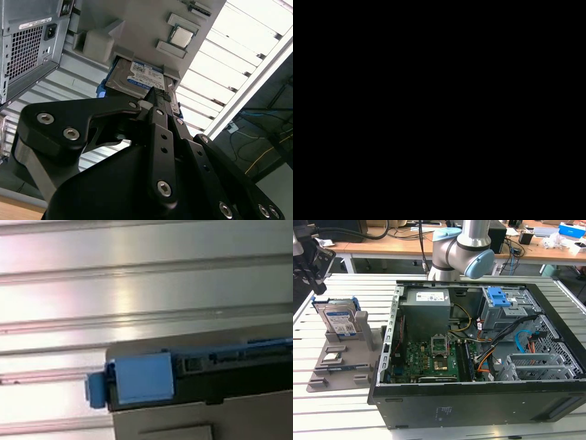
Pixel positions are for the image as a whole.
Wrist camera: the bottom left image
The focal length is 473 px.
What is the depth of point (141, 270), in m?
0.382
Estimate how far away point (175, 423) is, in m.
0.366
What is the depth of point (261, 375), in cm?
22.3
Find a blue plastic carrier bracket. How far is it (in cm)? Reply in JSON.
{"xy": [129, 380], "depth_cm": 21.6}
